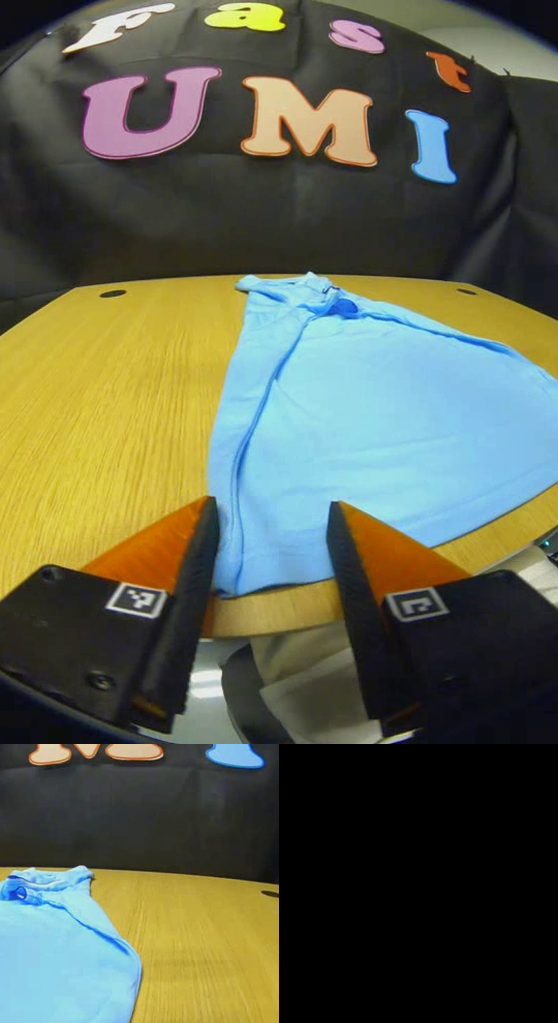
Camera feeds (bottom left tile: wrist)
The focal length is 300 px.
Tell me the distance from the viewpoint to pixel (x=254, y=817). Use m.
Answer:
0.77 meters
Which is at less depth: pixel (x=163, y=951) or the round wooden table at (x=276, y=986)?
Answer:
The round wooden table at (x=276, y=986)
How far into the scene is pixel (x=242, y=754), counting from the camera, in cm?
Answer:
73 centimeters
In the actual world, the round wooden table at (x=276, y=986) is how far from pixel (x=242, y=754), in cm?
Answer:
73 centimeters
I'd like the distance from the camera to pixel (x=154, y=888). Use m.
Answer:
0.61 meters
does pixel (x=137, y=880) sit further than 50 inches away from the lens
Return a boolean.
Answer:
False
